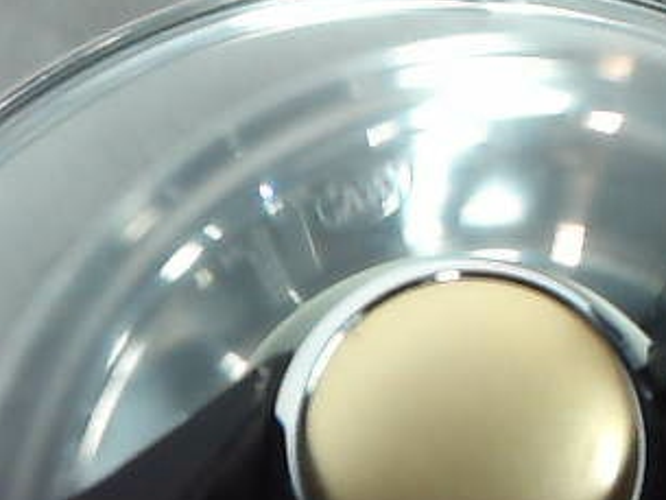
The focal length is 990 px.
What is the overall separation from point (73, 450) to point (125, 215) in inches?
1.73

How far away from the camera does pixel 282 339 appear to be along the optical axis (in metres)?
0.151

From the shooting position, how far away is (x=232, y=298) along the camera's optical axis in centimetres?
19.5

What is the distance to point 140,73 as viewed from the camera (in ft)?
0.596

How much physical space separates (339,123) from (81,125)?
0.046 meters

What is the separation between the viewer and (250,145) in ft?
0.620

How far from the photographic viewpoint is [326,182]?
0.192 metres

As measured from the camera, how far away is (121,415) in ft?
0.634

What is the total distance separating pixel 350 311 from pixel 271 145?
0.277ft

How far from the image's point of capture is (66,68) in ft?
0.584

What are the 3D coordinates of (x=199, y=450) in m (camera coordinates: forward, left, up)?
(0.104, 0.013, -0.020)

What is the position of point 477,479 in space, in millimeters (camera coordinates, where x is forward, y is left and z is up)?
(100, -14, -23)

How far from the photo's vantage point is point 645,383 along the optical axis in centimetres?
11.5

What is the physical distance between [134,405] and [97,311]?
1.9 cm

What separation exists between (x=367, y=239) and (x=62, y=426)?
0.213ft

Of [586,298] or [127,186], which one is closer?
[586,298]

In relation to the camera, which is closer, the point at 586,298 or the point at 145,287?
the point at 586,298

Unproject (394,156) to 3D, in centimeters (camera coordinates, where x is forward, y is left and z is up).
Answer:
(19.1, -1.2, 1.8)

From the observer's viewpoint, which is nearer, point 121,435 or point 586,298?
point 586,298

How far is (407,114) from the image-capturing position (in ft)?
0.620
